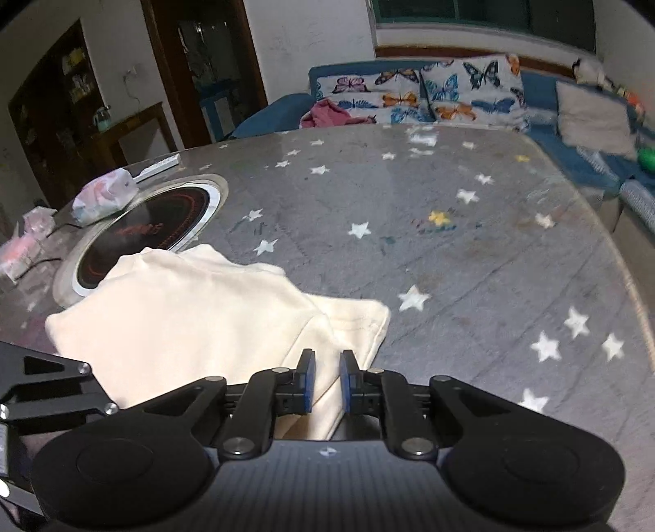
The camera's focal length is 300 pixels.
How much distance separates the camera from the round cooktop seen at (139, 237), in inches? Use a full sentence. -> In this image, the depth of the round cooktop seen at (139, 237) is roughly 14.3 inches.
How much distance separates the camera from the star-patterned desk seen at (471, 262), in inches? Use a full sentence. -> In this image, the depth of the star-patterned desk seen at (471, 262) is roughly 8.8 inches.
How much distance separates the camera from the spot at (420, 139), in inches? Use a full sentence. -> In this image, the depth of the spot at (420, 139) is roughly 17.0 inches.
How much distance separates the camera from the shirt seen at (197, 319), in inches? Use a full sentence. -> In this image, the depth of the shirt seen at (197, 319) is roughly 8.0 inches.
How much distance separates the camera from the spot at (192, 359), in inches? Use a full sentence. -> In this image, the depth of the spot at (192, 359) is roughly 6.5 inches.
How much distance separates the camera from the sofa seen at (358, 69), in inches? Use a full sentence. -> In this image, the depth of the sofa seen at (358, 69) is roughly 57.7 inches.
